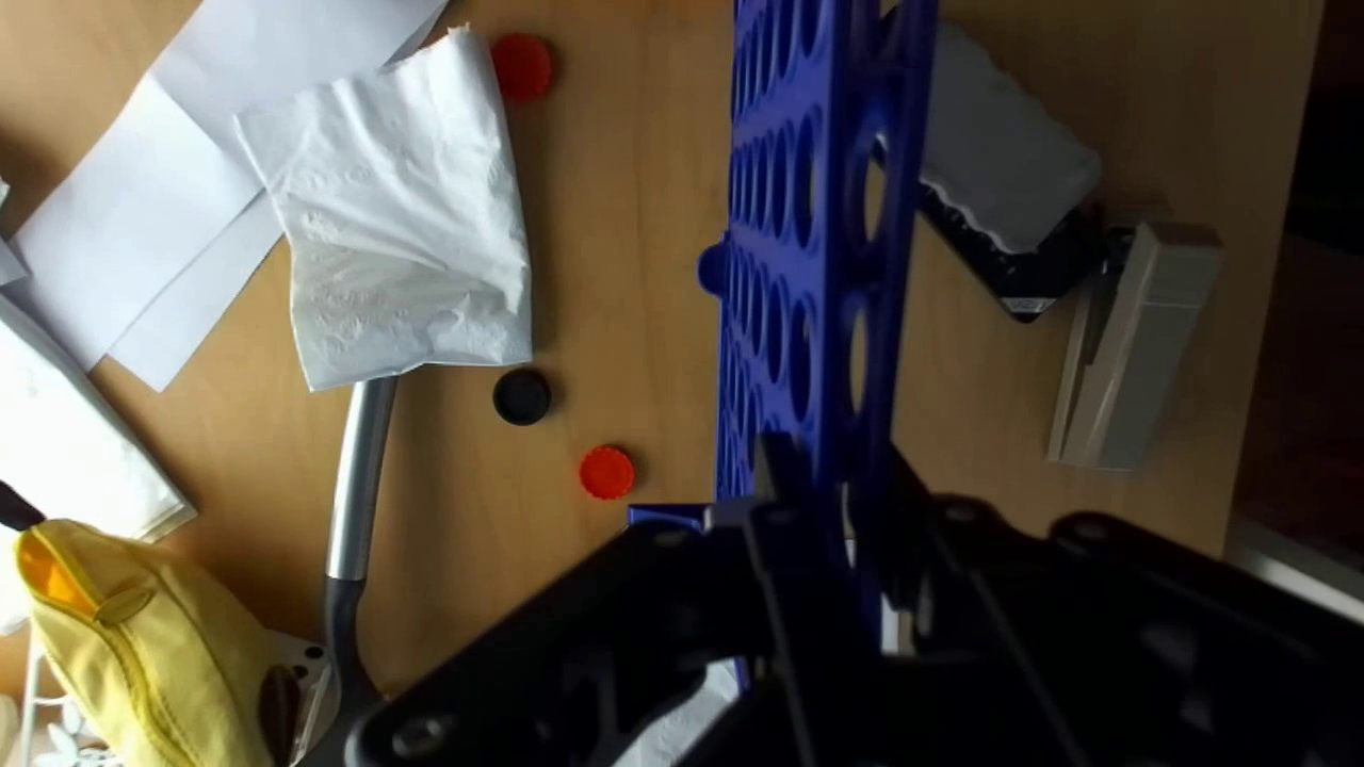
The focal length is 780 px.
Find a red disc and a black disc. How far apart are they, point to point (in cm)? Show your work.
Red disc: pixel (522, 66), depth ≈ 38.5 cm
Black disc: pixel (522, 397), depth ≈ 41.9 cm
Gap across the image ≈ 16.4 cm
Depth gap = 41.9 - 38.5 = 3.4 cm
Total distance = √(gap across the image² + depth gap²) = √(16.4² + 3.4²) = 16.7 cm
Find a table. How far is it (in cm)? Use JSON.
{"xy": [629, 214], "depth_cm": 40.1}
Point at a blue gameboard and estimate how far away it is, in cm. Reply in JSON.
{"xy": [834, 267], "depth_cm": 13.1}
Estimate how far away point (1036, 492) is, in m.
0.44
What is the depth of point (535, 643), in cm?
9.6
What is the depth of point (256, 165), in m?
0.40
